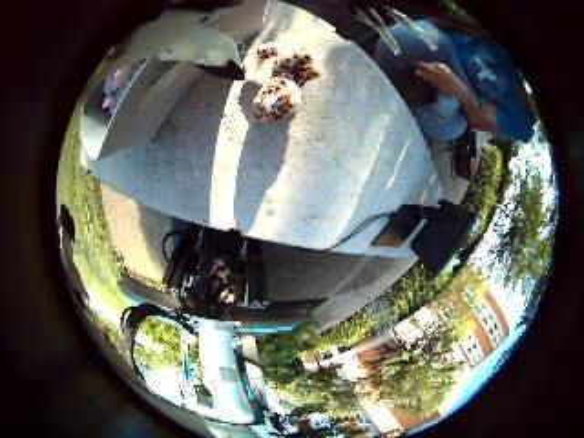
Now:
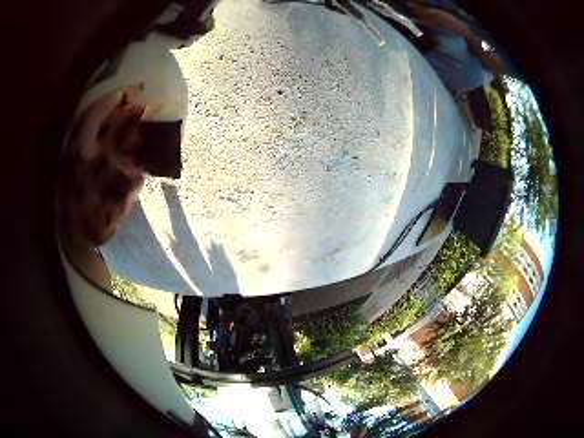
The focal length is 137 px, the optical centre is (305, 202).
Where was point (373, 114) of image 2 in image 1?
[355, 145]
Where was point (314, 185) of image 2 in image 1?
[315, 171]
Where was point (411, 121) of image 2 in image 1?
[379, 154]
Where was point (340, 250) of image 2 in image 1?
[317, 218]
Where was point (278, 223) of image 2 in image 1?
[291, 184]
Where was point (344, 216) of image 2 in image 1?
[325, 194]
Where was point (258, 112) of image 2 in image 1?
[303, 128]
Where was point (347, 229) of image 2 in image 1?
[325, 203]
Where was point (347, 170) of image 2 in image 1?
[333, 169]
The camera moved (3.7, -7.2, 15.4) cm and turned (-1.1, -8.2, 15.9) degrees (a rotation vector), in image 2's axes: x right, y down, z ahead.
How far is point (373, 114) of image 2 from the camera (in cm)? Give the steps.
In image 1: (355, 145)
Lens distortion: too large to triangulate
Estimated depth: about 15.3 cm
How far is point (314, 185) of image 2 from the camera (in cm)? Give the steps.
In image 1: (315, 171)
Lens distortion: small
Without the rotation = (315, 171) rotated by (1.1, 8.2, -15.9) degrees = (325, 163)
Shift in y = 163 - 185 = -22 px
Pixels from centre = 163 - 202 = -39 px
Depth = (focal length * move down - pixels from centre * move ahead) / shift = (137 * (-7.2) - (-39) * 15.4) / (-22) = (-986.4 - (-600.6)) / (-22) = -385.8 / (-22) = 17.5 cm
